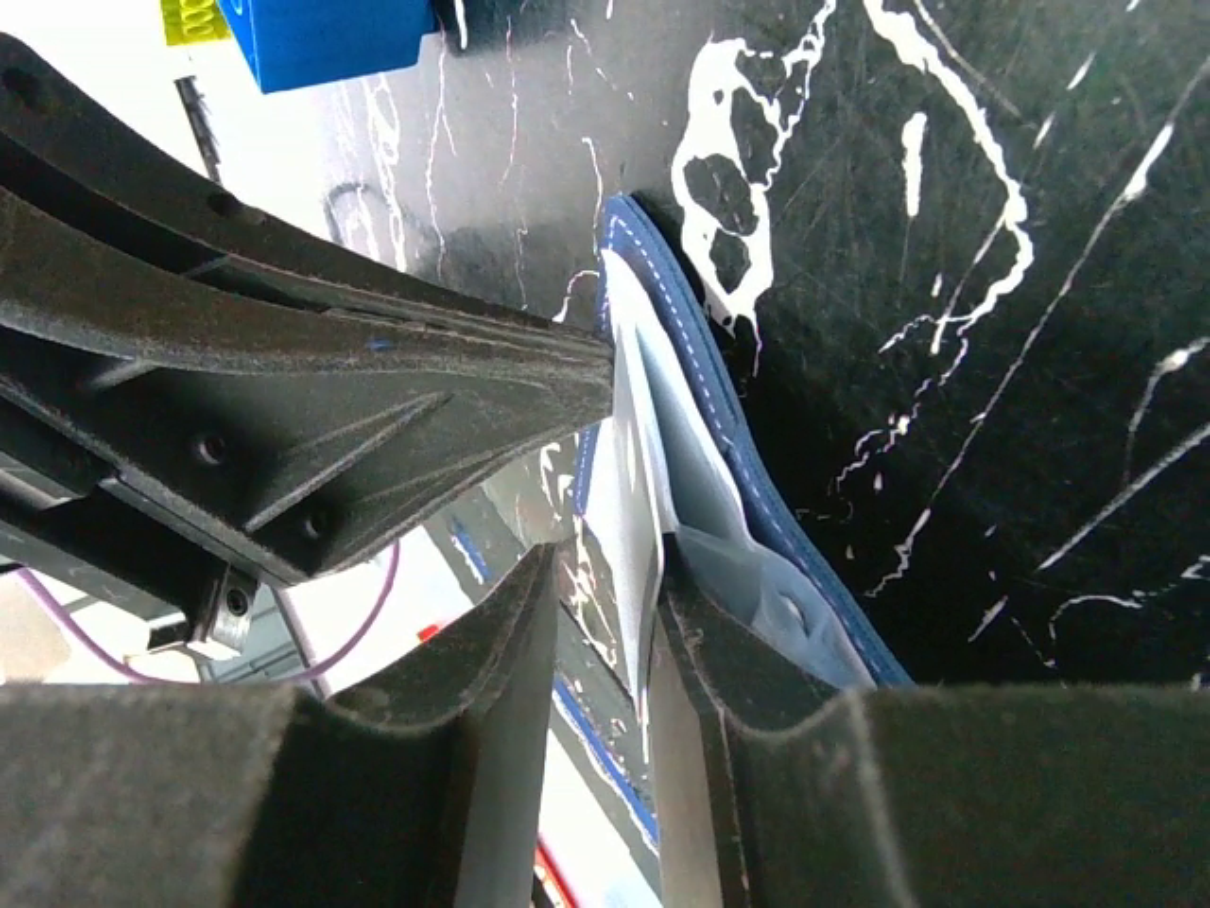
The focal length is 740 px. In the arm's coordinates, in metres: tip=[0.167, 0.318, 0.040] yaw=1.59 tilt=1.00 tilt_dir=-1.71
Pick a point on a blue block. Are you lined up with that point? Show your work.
Blue block: at (331, 34)
Spot straight below the gripper: (702, 509)
Error right in the image ≈ -0.100 m
Error up in the image ≈ 0.077 m
Image right, in the arm's axes = (cos(yaw), sin(yaw)) = (cos(1.59), sin(1.59)) = (-0.019, 1.000)
Image up, in the arm's axes = (-sin(yaw), cos(yaw)) = (-1.000, -0.019)
Move = error right * image right + error up * image up = -0.100 * (-0.019, 1.000) + 0.077 * (-1.000, -0.019) = (-0.075, -0.101) m
Goal = tip + move = (0.167, 0.318) + (-0.075, -0.101) = (0.092, 0.217) m
Distance to move = sqrt((-0.075)^2 + (-0.101)^2) = 0.126 m
Lined up (within 0.02 m)? 0.126 >= 0.02, so no
